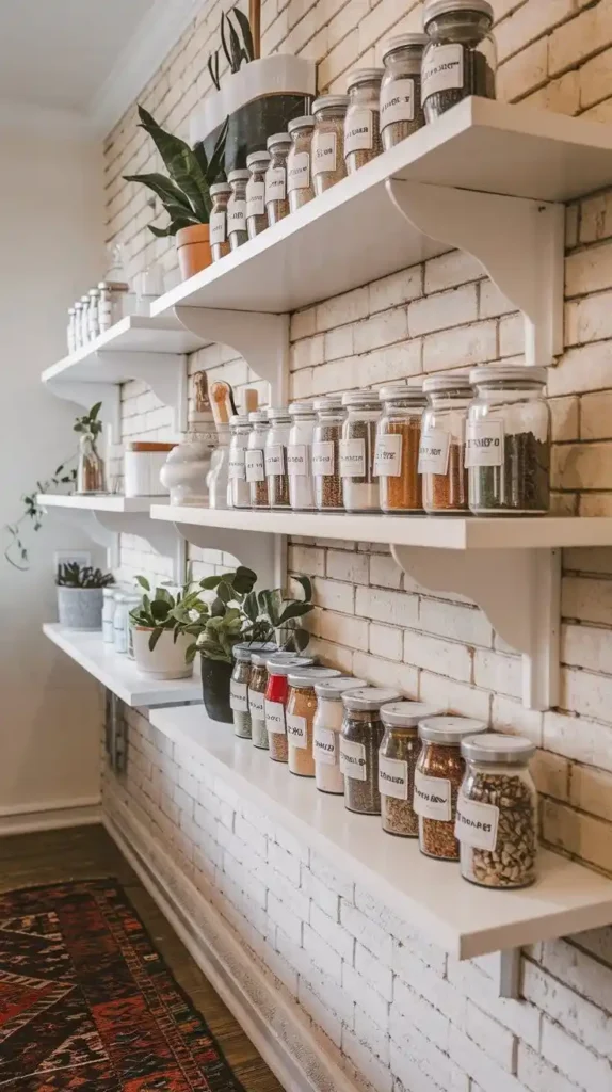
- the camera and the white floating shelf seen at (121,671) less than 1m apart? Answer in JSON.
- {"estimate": false}
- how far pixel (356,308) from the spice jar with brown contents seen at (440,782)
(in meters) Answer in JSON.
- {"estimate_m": 0.524}
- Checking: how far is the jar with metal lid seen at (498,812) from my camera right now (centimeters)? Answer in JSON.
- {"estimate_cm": 106.5}
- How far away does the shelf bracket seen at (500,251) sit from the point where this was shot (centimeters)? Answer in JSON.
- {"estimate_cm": 110.0}
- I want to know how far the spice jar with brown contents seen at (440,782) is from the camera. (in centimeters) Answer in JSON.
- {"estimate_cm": 111.8}
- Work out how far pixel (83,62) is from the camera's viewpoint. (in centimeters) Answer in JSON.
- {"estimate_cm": 226.8}
